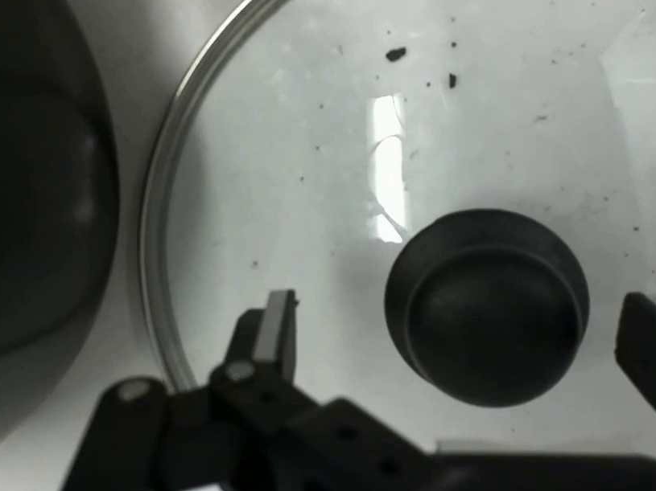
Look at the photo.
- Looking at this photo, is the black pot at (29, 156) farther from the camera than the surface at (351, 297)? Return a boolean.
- False
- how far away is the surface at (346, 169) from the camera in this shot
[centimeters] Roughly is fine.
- Maybe 21 cm.
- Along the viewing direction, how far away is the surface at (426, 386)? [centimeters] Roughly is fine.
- Roughly 23 cm.
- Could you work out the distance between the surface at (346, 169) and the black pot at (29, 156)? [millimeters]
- I get 102 mm.
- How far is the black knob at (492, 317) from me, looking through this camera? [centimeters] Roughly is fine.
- I'd estimate 17 cm.
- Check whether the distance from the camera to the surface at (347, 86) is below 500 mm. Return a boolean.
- True
